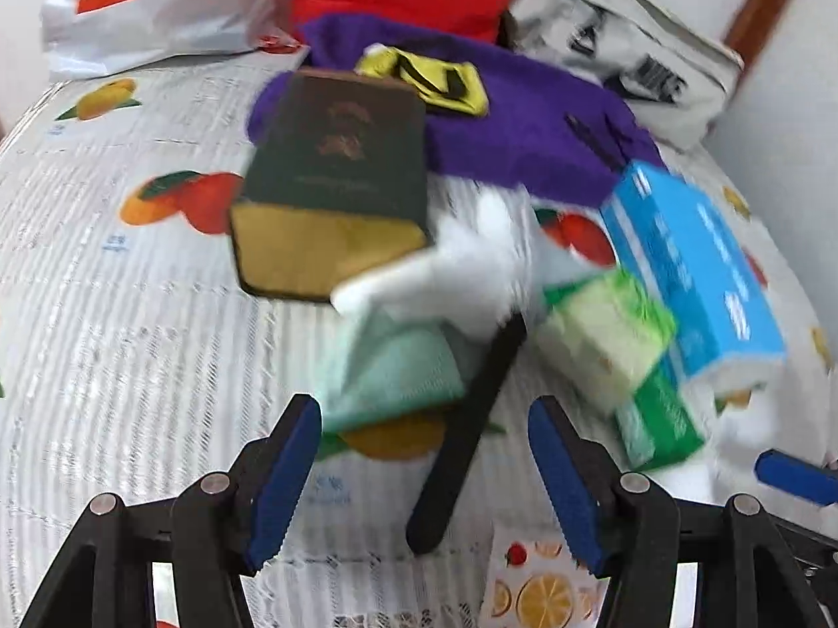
The 3D distance between the purple towel at (522, 110) and the green cloth at (385, 368) comes to 30.3 cm.
The green cloth at (385, 368) measures 6.0 cm across.
Between the purple towel and the green cloth at (385, 368), the one that comes first in depth is the green cloth.
